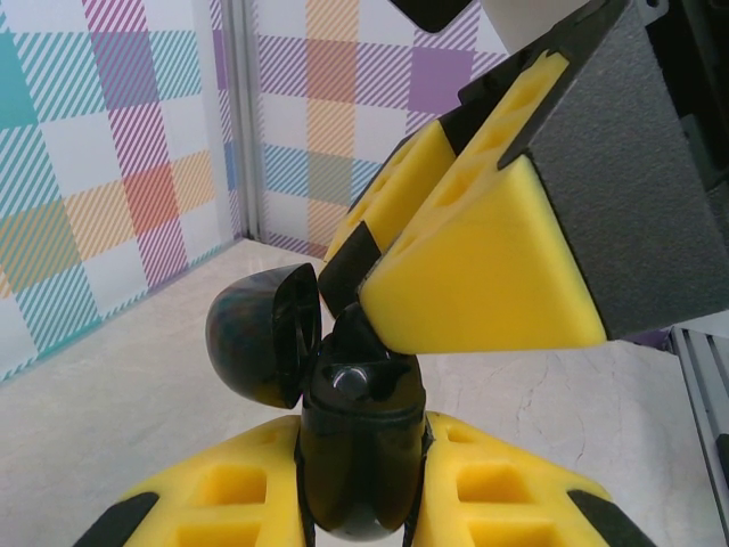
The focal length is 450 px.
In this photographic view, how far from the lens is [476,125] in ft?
0.43

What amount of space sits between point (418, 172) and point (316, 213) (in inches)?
28.55

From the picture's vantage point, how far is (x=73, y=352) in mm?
544

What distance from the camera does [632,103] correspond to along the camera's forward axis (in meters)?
0.07

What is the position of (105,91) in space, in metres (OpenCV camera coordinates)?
(-0.318, -0.231, 0.557)

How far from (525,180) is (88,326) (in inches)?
26.70

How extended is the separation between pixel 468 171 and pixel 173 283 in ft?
2.23

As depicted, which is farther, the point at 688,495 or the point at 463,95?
the point at 688,495

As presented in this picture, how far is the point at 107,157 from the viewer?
1.908ft

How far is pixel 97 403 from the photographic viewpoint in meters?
0.48

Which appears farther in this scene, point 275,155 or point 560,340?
point 275,155

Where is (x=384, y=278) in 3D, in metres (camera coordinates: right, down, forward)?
(0.005, 0.001, 0.083)

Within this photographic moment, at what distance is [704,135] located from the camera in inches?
3.47

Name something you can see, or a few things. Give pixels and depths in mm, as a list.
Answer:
- earbud [349, 382]: 76 mm
- black charging case [360, 462]: 64 mm

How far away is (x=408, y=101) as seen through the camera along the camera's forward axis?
2.216ft

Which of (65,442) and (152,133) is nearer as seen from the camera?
(65,442)

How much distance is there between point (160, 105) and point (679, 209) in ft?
2.29

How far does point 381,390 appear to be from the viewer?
0.256 ft
